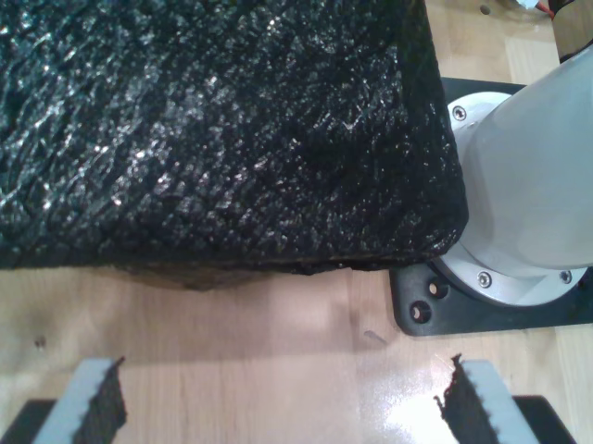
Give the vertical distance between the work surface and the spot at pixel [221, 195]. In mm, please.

94 mm

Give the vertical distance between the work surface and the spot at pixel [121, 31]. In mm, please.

94 mm

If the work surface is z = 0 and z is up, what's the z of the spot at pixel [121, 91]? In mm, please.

95 mm

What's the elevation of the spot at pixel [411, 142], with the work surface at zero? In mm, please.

93 mm

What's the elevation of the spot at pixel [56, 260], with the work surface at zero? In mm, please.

87 mm

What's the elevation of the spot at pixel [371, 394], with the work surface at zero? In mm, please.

0 mm

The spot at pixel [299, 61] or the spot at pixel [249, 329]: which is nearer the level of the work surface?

the spot at pixel [249, 329]

